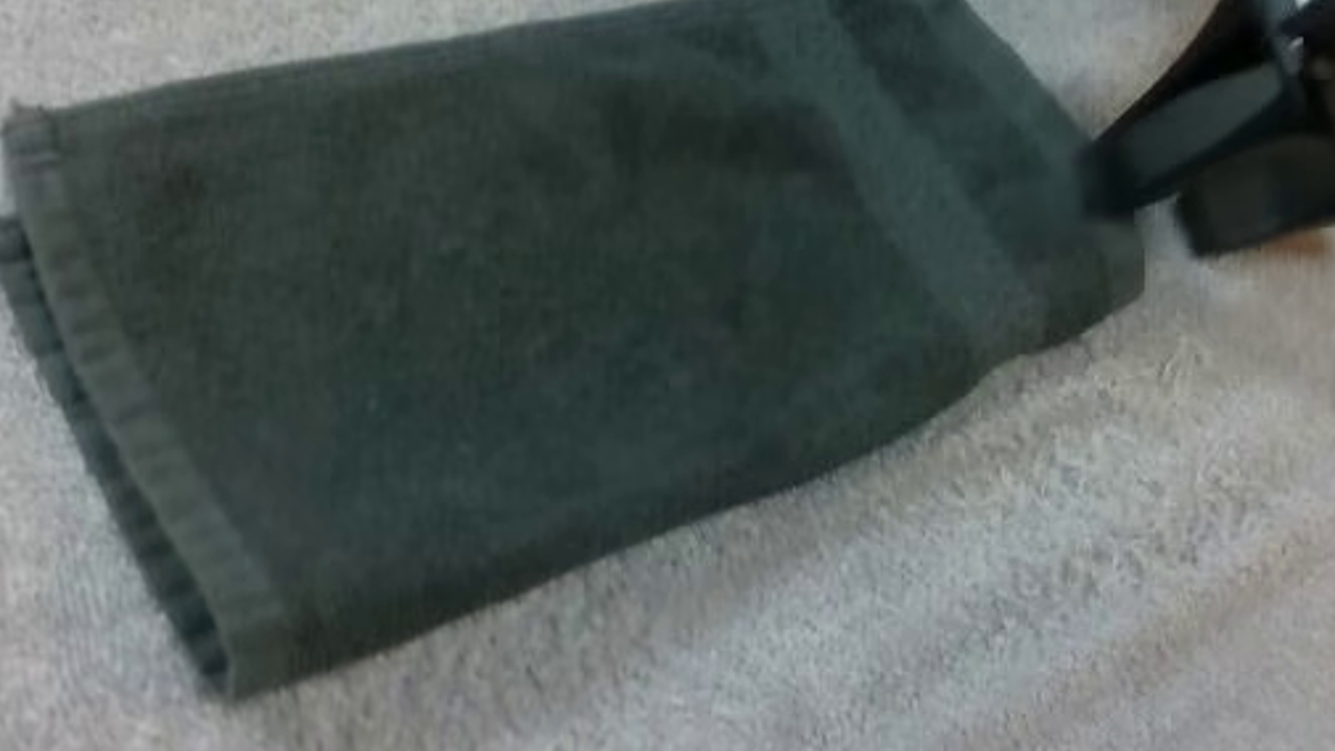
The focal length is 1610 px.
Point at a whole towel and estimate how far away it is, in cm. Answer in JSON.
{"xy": [400, 334], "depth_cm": 36.8}
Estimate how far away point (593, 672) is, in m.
0.36
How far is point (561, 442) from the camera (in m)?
0.38
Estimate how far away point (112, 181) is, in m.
0.35
